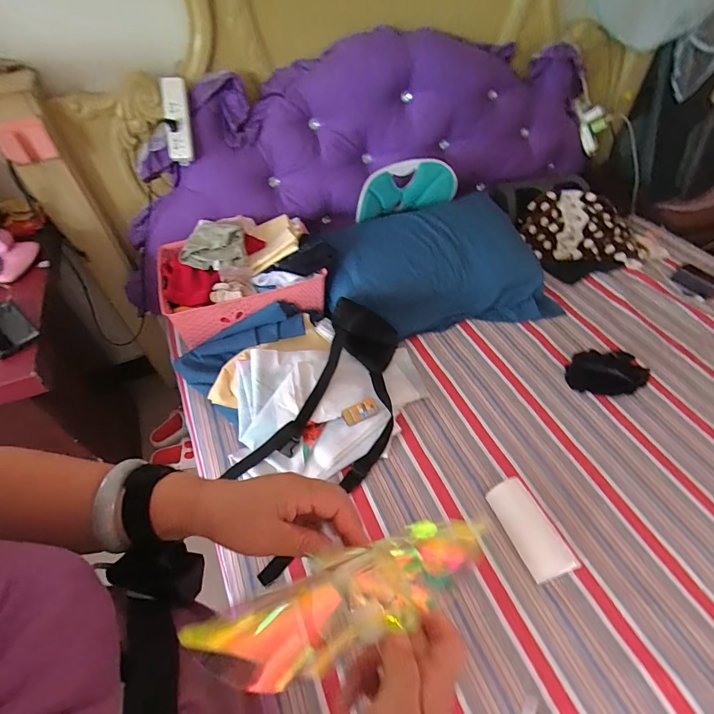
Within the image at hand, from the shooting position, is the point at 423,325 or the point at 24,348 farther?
the point at 423,325

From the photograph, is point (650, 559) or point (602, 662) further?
point (650, 559)

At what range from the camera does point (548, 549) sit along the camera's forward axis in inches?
28.47

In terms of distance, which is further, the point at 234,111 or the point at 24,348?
the point at 234,111

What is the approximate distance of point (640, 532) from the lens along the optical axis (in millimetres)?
800

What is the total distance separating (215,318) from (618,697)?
1042 mm

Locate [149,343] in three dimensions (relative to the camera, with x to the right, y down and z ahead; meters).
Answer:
(-0.677, -0.044, 1.269)

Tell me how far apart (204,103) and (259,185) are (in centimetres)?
24.0

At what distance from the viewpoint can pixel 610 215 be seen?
1.299 meters

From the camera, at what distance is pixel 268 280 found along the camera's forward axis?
0.964 metres

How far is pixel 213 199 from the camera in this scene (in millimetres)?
1137

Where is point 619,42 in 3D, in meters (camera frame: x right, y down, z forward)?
(0.854, -1.025, 1.263)

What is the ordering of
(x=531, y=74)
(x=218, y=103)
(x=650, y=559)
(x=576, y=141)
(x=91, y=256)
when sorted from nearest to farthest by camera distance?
(x=650, y=559), (x=218, y=103), (x=91, y=256), (x=531, y=74), (x=576, y=141)

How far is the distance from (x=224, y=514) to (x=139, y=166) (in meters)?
1.014

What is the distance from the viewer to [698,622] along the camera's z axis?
2.292ft

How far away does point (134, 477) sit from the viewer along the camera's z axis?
299 millimetres

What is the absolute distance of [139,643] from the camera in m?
0.407

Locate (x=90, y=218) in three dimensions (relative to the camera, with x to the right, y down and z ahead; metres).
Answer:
(-0.705, -0.365, 1.026)

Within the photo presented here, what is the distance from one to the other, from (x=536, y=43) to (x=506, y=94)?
0.221 meters

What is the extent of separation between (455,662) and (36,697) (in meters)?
0.225

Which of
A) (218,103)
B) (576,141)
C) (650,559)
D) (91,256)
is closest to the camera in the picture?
(650,559)

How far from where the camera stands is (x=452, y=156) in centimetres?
126.3

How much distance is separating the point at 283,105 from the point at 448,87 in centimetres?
48.3
